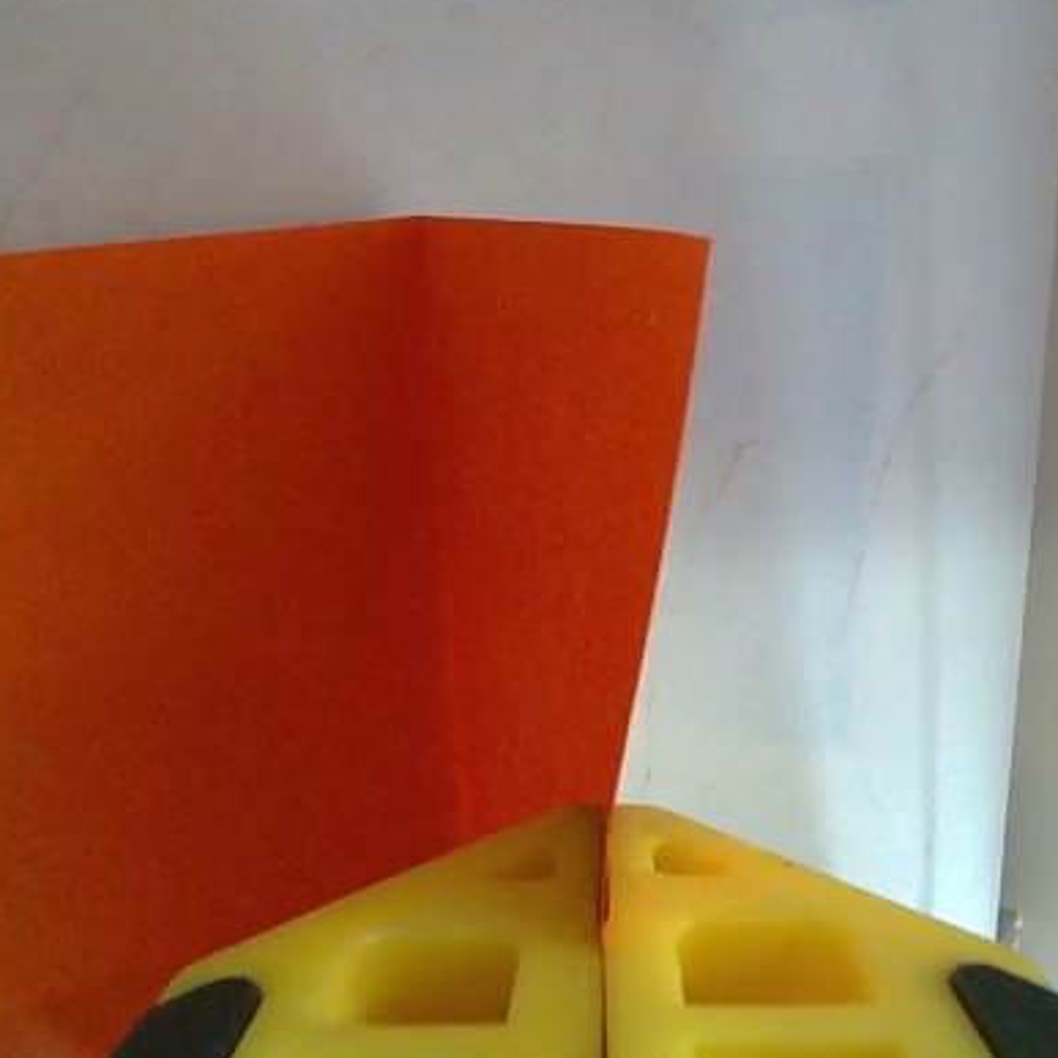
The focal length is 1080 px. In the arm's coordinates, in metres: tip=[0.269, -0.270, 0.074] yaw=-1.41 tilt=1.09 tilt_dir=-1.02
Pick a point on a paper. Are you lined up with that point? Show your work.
Paper: at (121, 627)
Spot straight below the gripper: (177, 748)
Error right in the image ~ -0.006 m
Error up in the image ~ 0.016 m
Image right, in the arm's axes = (cos(yaw), sin(yaw)) = (cos(-1.41), sin(-1.41)) = (0.160, -0.987)
Image up, in the arm's axes = (-sin(yaw), cos(yaw)) = (0.987, 0.160)
Move = error right * image right + error up * image up = -0.006 * (0.160, -0.987) + 0.016 * (0.987, 0.160) = (0.015, 0.008) m
New position = tip + move = (0.269, -0.270) + (0.015, 0.008) = (0.284, -0.262) m
Distance to move = sqrt(0.015**2 + 0.008**2) = 0.017 m
Lined up (within 0.02 m)? 0.017 < 0.02, so yes
